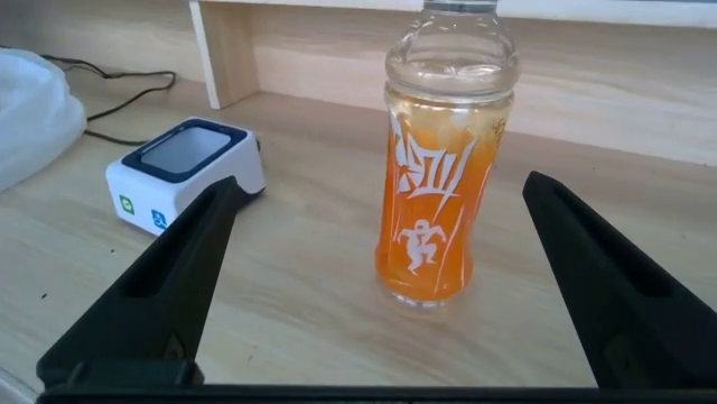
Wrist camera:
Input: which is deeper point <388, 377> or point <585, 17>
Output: Point <585, 17>.
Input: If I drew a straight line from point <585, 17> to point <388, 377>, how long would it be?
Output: 33.2 cm.
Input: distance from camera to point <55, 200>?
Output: 36.8 cm.
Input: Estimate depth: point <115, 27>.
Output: 69.0 cm.
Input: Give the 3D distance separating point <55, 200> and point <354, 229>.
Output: 30.6 cm.
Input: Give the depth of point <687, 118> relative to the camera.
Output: 39.6 cm.
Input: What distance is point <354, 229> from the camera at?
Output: 32.6 cm.
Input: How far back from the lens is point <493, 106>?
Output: 17.0 cm.
